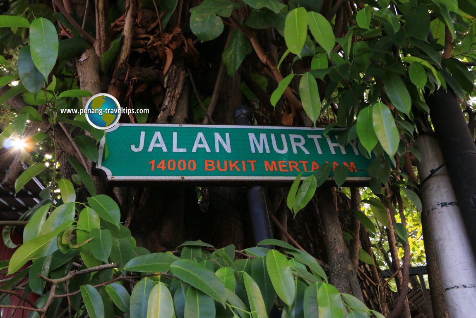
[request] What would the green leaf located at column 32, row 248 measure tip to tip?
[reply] 0.2 m.
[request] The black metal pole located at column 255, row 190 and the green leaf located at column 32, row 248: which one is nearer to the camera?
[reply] The green leaf.
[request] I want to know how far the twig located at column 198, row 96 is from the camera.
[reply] 2.6 m.
